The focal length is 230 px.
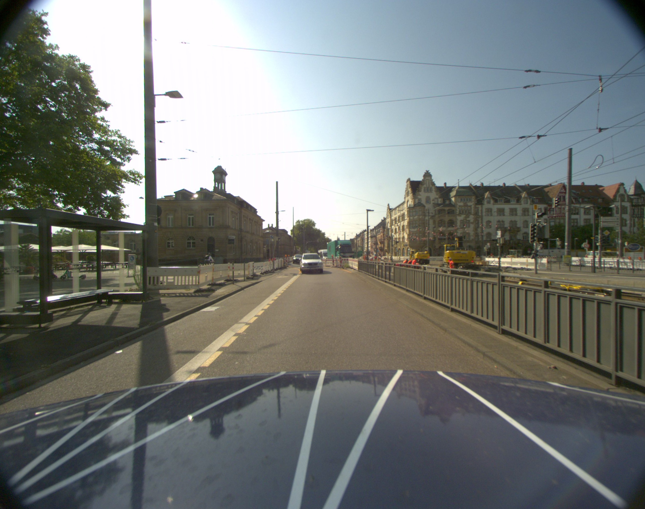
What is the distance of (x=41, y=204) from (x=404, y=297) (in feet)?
112

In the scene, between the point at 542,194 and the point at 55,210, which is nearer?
the point at 55,210

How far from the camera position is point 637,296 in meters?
9.29

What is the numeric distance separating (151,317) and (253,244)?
42866 millimetres

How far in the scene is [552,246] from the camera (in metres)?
58.2

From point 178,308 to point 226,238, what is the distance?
1237 inches

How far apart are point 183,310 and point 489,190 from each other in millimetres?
84894

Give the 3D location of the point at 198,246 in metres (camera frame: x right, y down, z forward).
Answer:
(-20.08, -1.66, 36.27)

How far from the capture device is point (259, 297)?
9.37 meters

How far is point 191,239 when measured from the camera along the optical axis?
3687 cm

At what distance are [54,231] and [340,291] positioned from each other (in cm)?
915

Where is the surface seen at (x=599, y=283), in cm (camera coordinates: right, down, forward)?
(1374, 135, 1130)

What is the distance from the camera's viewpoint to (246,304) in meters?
8.18

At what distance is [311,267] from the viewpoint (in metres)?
18.7

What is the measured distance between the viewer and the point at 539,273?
17.7 meters

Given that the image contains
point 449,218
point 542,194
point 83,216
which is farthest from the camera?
point 542,194

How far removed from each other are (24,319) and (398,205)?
8174 cm

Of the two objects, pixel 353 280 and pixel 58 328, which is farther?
pixel 353 280

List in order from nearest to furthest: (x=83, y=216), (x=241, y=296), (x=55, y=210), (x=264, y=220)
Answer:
(x=241, y=296) < (x=83, y=216) < (x=55, y=210) < (x=264, y=220)

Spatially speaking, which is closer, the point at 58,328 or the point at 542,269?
the point at 58,328

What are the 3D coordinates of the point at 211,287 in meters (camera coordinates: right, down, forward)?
(-5.62, 1.52, 11.33)

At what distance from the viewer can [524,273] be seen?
18.4 metres

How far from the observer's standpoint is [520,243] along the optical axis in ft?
209
